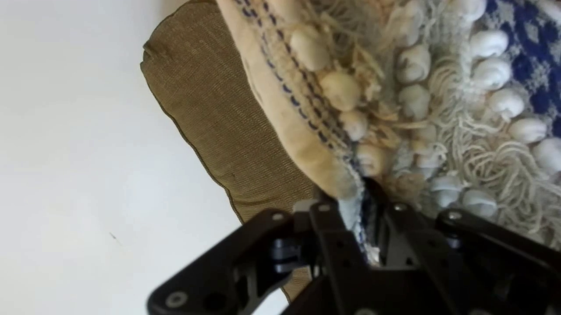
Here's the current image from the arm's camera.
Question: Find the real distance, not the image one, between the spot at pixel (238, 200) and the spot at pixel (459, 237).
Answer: 498 millimeters

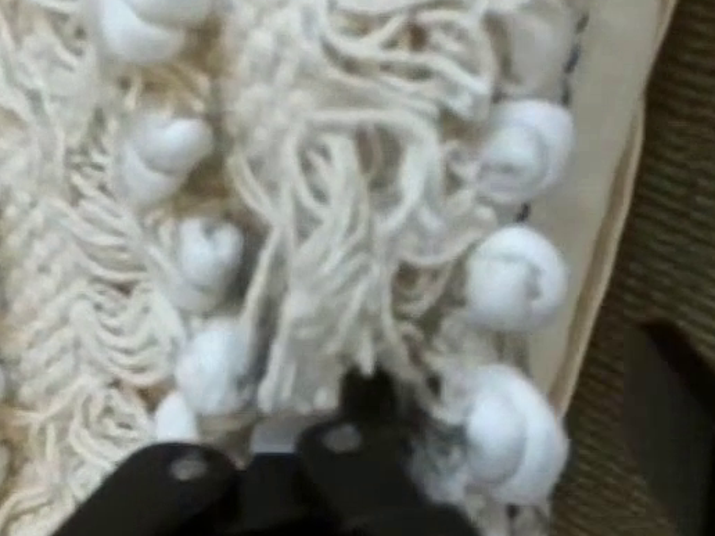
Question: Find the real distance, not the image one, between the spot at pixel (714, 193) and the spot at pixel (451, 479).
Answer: 110 millimeters

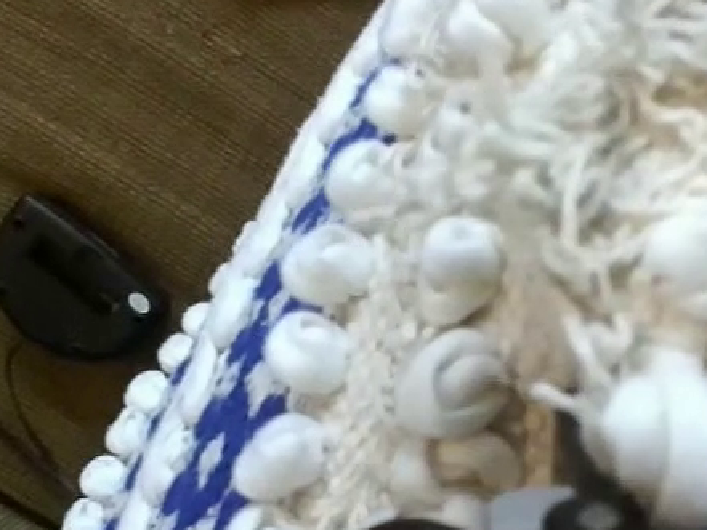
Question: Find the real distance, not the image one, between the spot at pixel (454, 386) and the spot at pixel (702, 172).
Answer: 50 millimeters

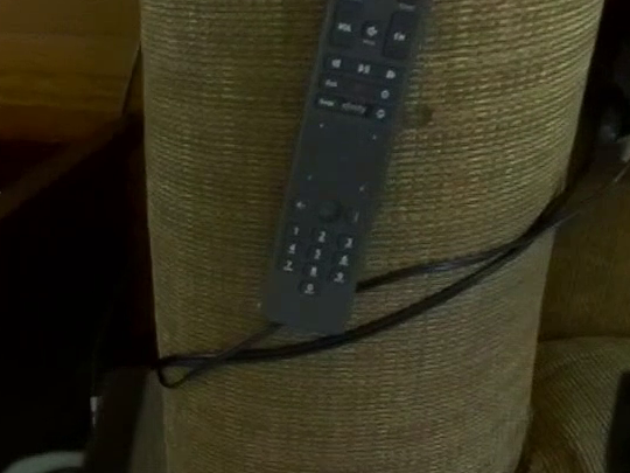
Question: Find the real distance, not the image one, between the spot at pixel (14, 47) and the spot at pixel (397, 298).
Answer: 966 millimeters

